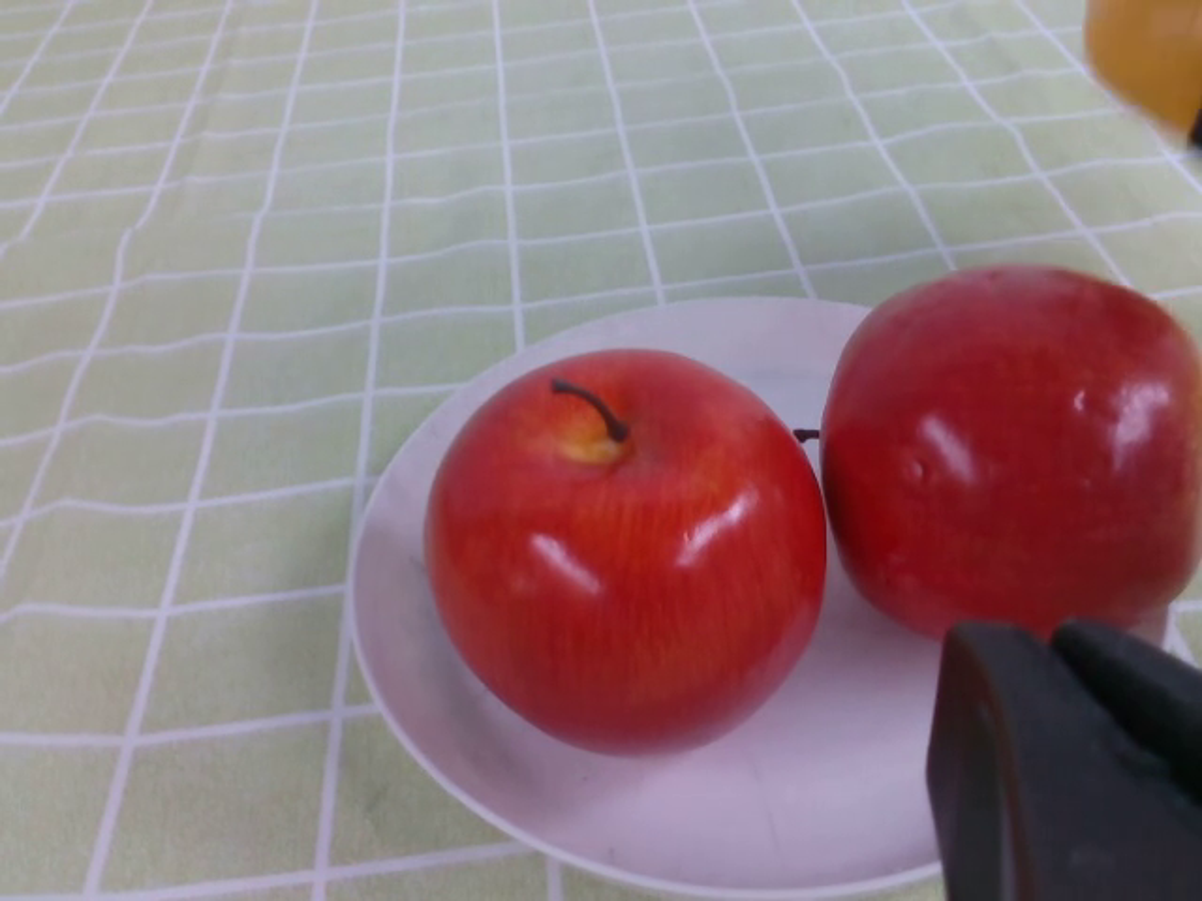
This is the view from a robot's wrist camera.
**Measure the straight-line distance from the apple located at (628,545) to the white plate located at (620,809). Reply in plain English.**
A straight line from the apple to the white plate would be 68 millimetres long.

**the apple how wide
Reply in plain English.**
The true width of the apple is 78 millimetres.

